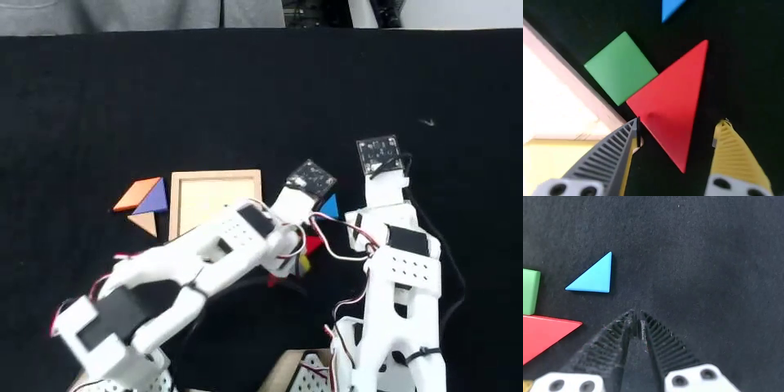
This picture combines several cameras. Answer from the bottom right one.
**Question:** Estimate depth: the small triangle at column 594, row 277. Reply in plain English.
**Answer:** About 15.0 cm.

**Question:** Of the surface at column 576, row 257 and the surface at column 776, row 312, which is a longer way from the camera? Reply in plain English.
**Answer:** Farther: the surface at column 776, row 312

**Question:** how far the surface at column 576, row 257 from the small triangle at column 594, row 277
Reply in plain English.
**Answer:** ~2.5 cm

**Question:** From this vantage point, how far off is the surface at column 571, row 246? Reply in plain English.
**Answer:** Looks like 15.6 cm.

